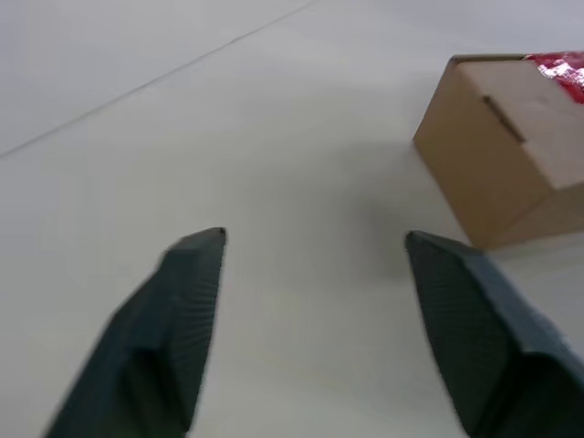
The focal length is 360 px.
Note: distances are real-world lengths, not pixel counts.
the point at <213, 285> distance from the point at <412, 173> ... 18.1 centimetres
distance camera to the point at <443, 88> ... 21.4 centimetres
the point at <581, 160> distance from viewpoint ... 17.0 centimetres
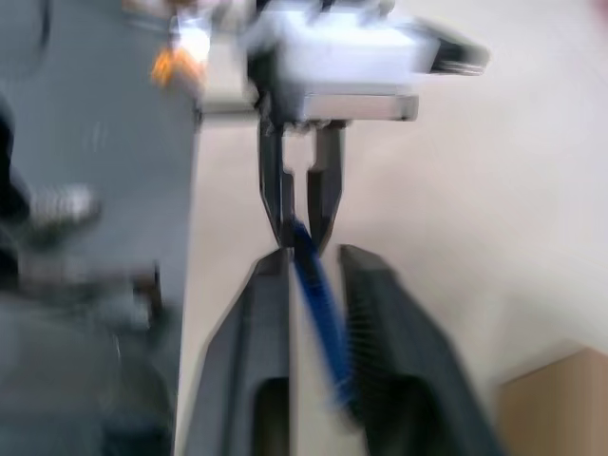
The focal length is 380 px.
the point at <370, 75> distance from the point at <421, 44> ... 1.7 centimetres
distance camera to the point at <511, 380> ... 18.9 centimetres
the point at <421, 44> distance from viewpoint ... 10.8 centimetres
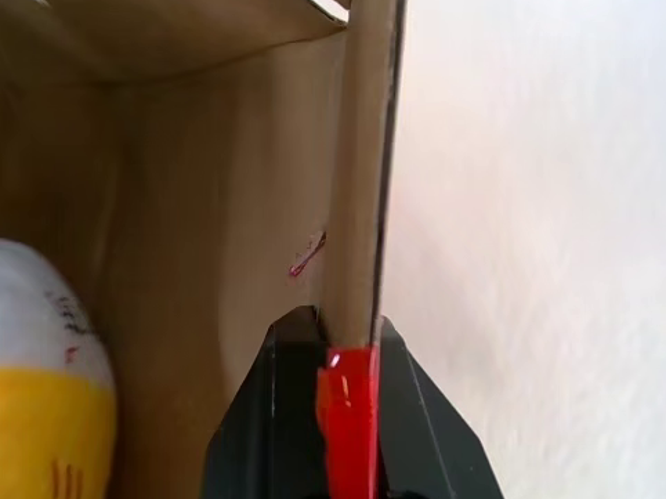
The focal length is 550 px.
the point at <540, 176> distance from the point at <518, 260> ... 2.5 centimetres
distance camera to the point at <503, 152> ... 16.1 centimetres
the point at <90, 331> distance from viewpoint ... 14.0 centimetres
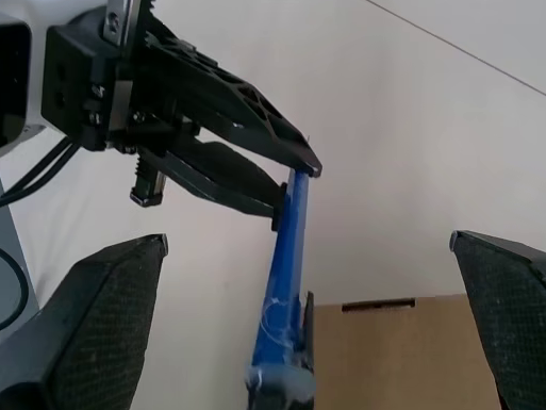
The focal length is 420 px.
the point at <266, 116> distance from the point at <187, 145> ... 3.5 centimetres
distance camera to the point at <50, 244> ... 35.7 centimetres
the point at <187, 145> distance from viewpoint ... 16.5 centimetres
